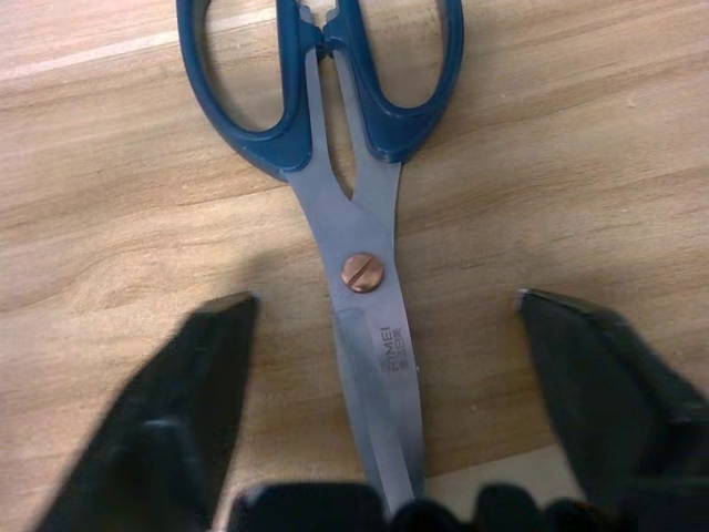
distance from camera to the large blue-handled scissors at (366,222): 4.4 in.
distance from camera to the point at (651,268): 4.4 in.
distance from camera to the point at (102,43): 5.2 in.
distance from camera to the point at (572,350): 3.2 in.
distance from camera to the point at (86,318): 4.5 in.
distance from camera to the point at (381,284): 4.2 in.
